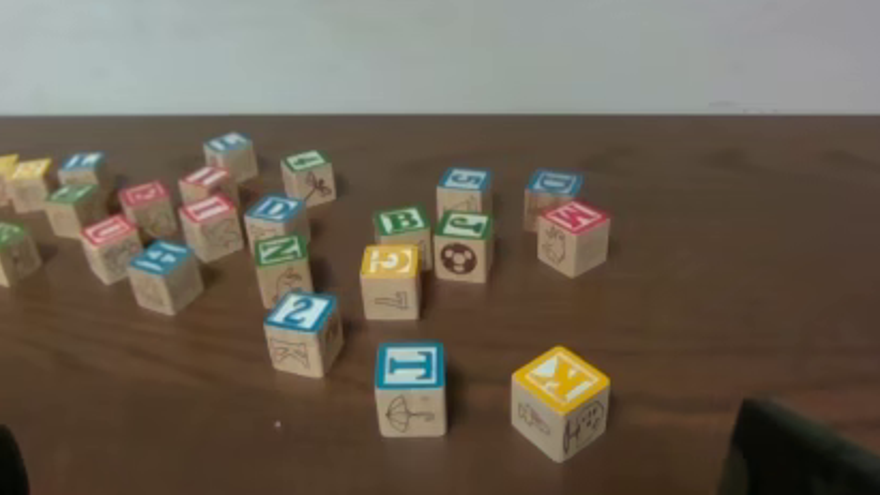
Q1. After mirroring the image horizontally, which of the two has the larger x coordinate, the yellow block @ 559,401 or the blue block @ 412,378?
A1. The blue block

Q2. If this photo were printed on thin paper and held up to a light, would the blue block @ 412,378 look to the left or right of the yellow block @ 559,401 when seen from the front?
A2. Left

